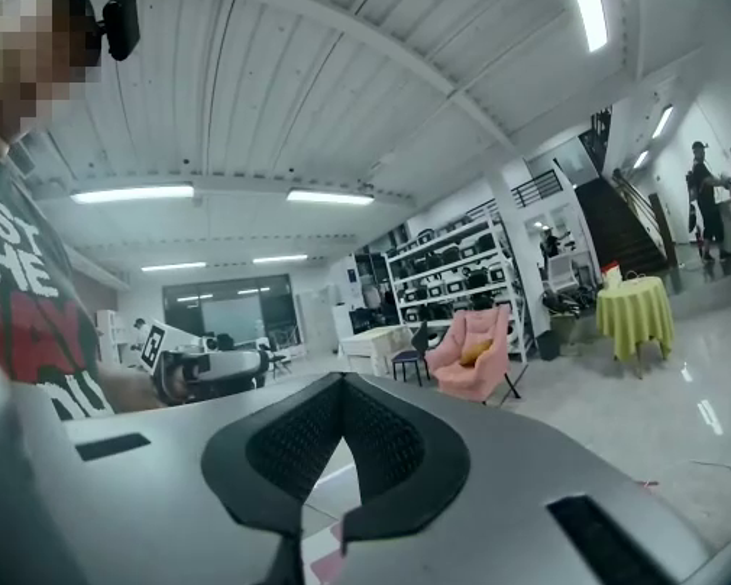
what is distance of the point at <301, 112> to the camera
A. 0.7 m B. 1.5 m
B

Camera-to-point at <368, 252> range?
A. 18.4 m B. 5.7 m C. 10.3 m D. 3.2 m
B

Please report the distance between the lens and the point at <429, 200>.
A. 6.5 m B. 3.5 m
B

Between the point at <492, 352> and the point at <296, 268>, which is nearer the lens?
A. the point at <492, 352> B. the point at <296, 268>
A

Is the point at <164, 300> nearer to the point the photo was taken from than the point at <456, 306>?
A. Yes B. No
B

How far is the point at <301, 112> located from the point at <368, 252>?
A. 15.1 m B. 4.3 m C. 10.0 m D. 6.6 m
B

